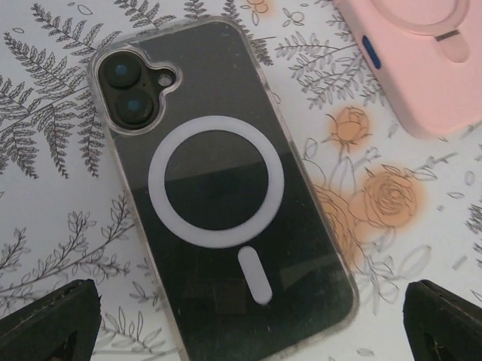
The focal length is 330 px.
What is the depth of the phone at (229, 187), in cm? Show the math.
Real span ≈ 7.3 cm
Opposite edges: (137, 220), (301, 163)
Span in pixels = √((301 − 137)² + (220 − 163)²) = 174 px
Depth = focal length × real span / span in pixels = 330 × 7.3 / 174 = 13.8 cm
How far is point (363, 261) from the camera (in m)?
0.146
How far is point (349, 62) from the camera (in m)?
0.168
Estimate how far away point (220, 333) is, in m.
0.125
